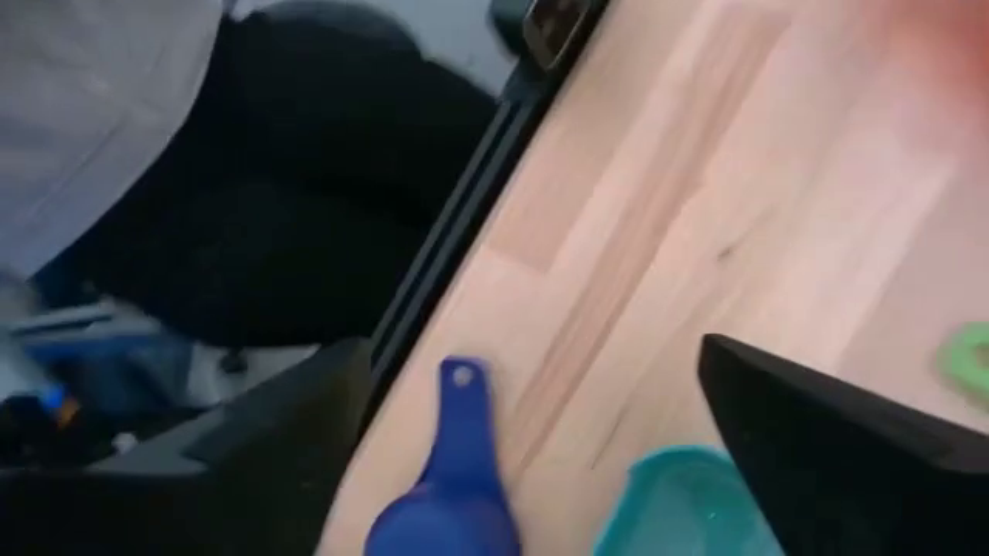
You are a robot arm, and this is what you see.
**How far would the fingers have to move in a straight line to touch the dark blue cup seen at (456, 479), in m? Digits only.**
0.192

**The teal basket seen at (680, 494), left or right of the fingertips, and how much, in m? Digits only. Count right as positive.**
0.078

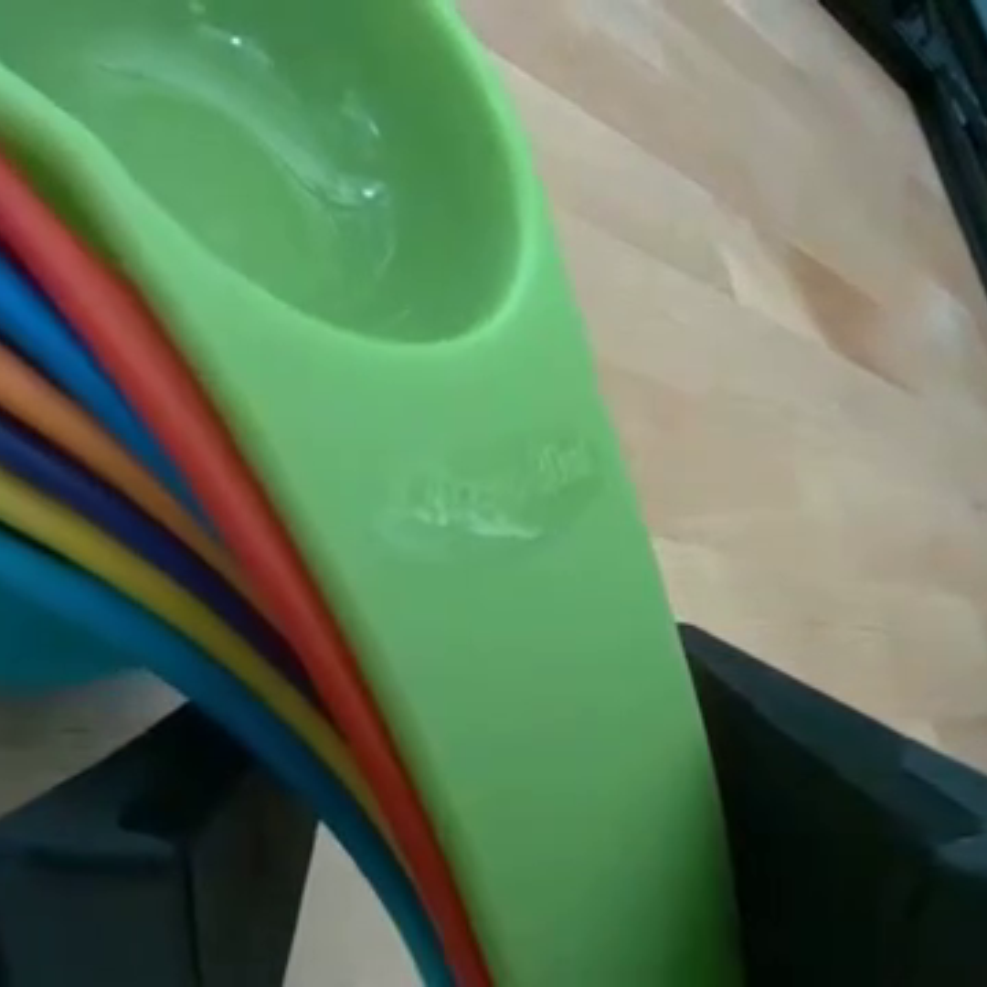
**How far would the fingers have to move in a straight line to touch the top green handle seen at (634, 689), in m? Digits only.**
0.036

